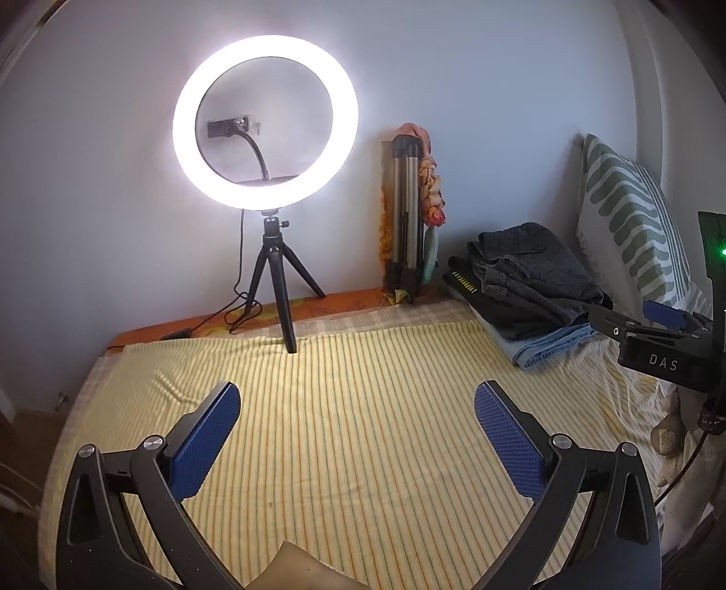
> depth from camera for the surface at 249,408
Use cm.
31.6
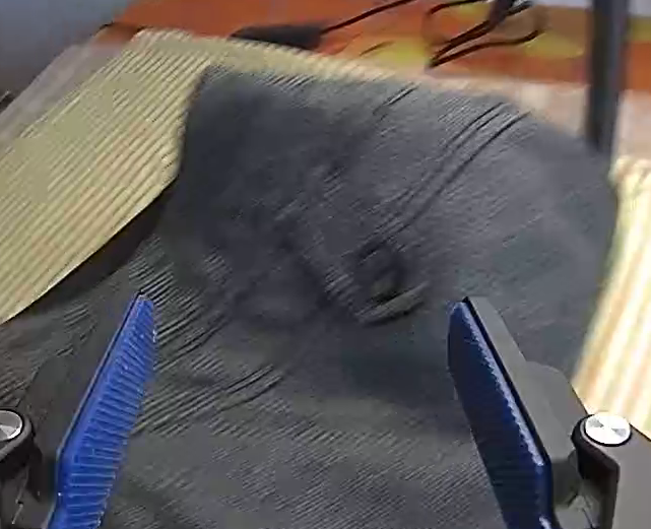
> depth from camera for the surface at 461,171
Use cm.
24.7
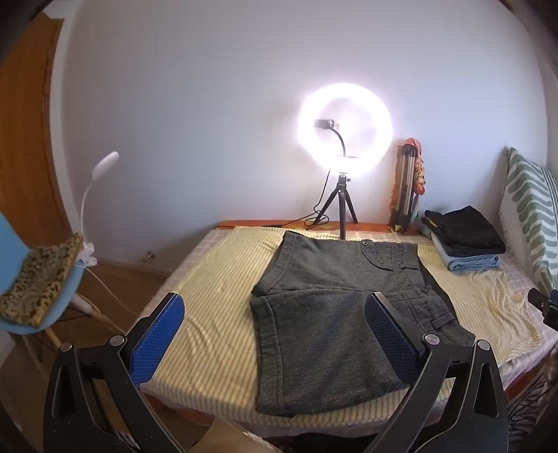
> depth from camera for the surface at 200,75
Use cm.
57.3
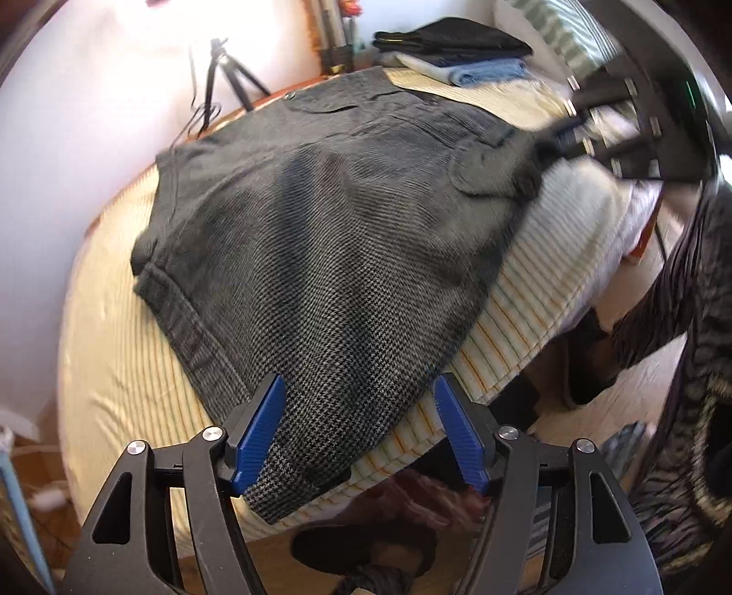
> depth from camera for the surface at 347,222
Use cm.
19.2
